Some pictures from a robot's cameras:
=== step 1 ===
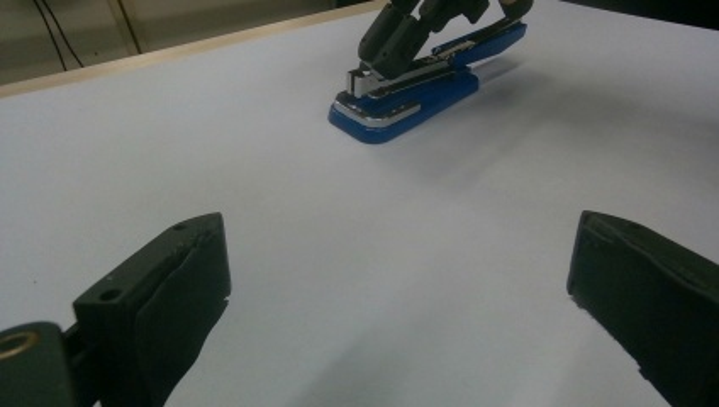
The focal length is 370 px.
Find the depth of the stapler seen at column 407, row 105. 26.6cm
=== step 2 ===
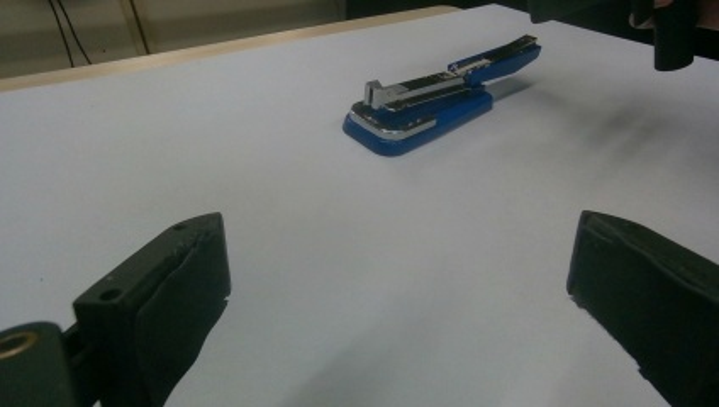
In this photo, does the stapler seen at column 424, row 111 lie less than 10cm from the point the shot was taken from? No
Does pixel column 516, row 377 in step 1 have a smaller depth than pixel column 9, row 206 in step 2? Yes
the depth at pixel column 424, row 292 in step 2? 17.2cm
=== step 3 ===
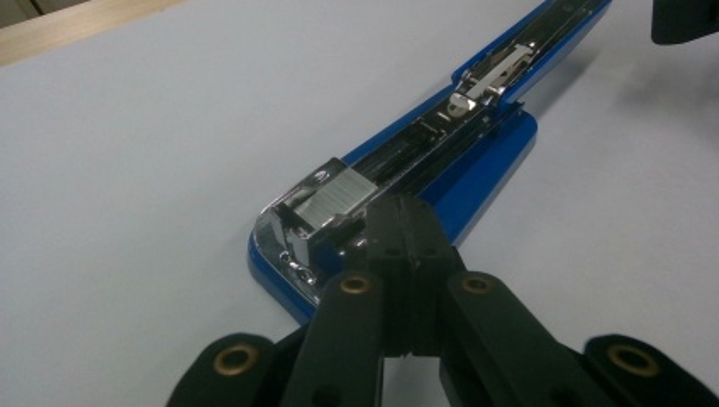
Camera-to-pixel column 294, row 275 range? 11.1cm
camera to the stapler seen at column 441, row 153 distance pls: 13.1cm
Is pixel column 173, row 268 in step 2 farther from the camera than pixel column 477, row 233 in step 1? No
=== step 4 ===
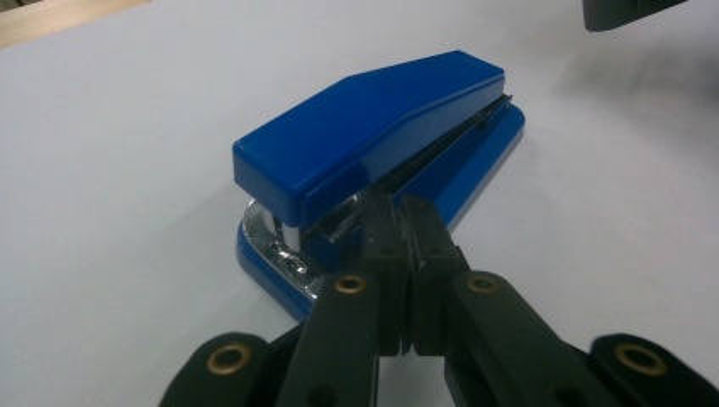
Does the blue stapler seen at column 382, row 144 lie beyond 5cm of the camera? Yes
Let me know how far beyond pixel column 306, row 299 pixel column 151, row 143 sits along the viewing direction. 5.2cm
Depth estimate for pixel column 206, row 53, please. 20.5cm
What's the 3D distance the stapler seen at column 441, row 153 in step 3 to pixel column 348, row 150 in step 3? 5.1cm
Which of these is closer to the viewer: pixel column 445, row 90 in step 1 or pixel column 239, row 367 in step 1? Pixel column 239, row 367 in step 1
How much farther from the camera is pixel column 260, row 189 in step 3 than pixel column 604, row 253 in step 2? 7.4cm
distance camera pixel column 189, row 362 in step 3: 11.2cm
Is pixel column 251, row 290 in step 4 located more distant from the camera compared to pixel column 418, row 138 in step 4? Yes
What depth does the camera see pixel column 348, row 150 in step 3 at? 16.8cm
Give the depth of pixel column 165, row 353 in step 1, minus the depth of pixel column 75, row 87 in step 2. -24.1cm
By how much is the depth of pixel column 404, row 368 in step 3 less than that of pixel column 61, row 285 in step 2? 5.2cm
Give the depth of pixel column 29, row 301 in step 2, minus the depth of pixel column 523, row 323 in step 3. 9.7cm
